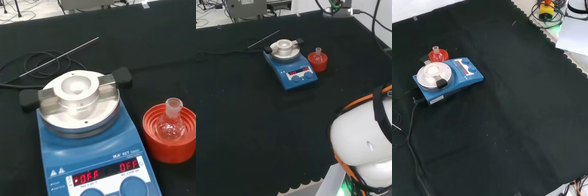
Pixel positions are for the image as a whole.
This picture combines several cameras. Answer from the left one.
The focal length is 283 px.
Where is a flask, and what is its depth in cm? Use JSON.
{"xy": [171, 123], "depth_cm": 46.9}
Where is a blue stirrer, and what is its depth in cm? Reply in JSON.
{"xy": [91, 158], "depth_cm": 43.8}
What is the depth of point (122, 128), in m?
0.47
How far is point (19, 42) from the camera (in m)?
0.82
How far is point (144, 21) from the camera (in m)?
0.85
